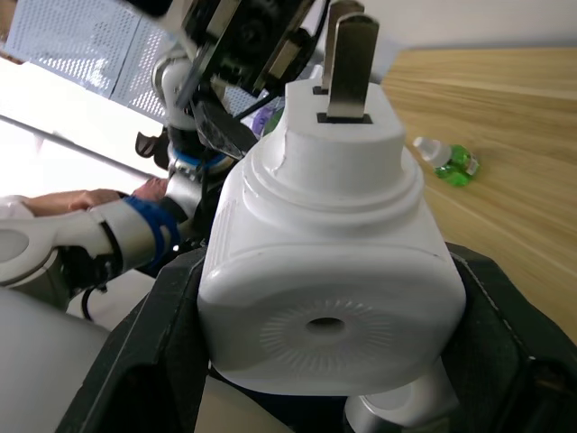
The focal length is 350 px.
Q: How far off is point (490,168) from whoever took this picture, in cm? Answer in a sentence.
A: Point (490,168) appears at a camera distance of 43.4 centimetres.
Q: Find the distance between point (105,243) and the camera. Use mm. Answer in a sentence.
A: From the viewpoint of this photo, point (105,243) is 301 millimetres away.
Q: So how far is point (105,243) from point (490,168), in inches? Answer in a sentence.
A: The distance of point (105,243) from point (490,168) is about 17.3 inches.
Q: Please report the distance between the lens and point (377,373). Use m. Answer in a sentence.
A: Relative to the camera, point (377,373) sits at a depth of 0.087 metres.
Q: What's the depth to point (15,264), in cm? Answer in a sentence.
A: The camera is separated from point (15,264) by 25.6 centimetres.
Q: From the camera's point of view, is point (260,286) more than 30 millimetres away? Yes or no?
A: Yes.
